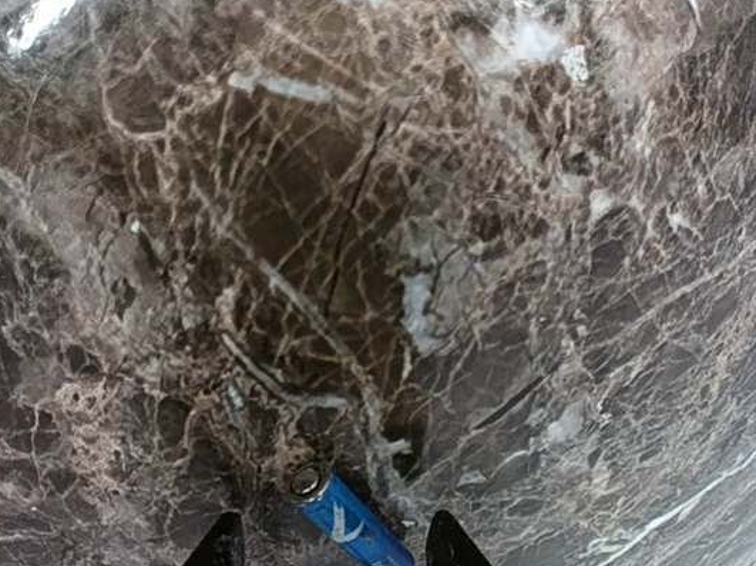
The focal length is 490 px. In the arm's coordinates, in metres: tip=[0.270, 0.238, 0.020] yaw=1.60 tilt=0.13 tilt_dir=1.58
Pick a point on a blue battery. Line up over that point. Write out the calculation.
Blue battery: at (350, 528)
Spot straight below the gripper: (336, 534)
Offset right in the picture ≈ 0.003 m
Offset up in the picture ≈ 0.005 m
Picture right, in the arm's axes = (cos(yaw), sin(yaw)) = (cos(1.60), sin(1.60)) = (-0.029, 1.000)
Picture up, in the arm's axes = (-sin(yaw), cos(yaw)) = (-1.000, -0.029)
Move = offset right · picture right + offset up · picture up = 0.003 · (-0.029, 1.000) + 0.005 · (-1.000, -0.029) = (-0.005, 0.003) m
Goal = tip + move = (0.270, 0.238) + (-0.005, 0.003) = (0.265, 0.241) m
Length of the move = √((-0.005)² + 0.003²) = 0.006 m
Lined up already (within 0.02 m)? 0.006 < 0.02, so yes
